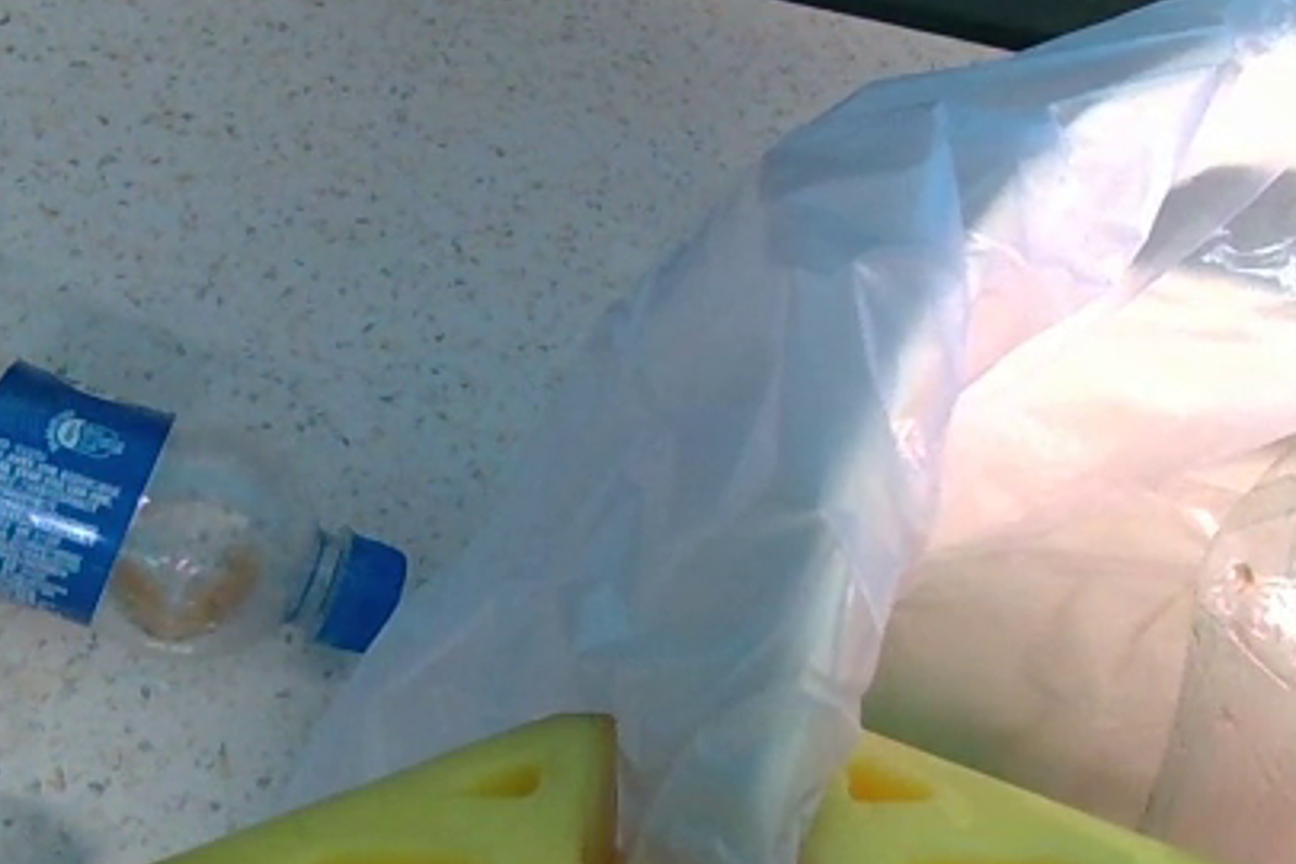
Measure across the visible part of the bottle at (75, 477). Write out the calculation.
Actual size ~ 5.2 cm
Edge pixels: (36, 606), (100, 398)
Size in the image = sqrt((100 - 36)**2 + (606 - 398)**2) = 218 px
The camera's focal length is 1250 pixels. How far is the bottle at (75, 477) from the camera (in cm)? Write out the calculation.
Depth = focal length * actual size / size in the image = 1250 * 5.2 / 218 = 29.8 cm
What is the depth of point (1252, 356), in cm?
19.8
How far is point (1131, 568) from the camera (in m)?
0.242
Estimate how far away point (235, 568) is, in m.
0.321
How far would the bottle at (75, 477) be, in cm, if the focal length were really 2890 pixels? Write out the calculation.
Depth = focal length * actual size / size in the image = 2890 * 5.2 / 218 = 68.9 cm
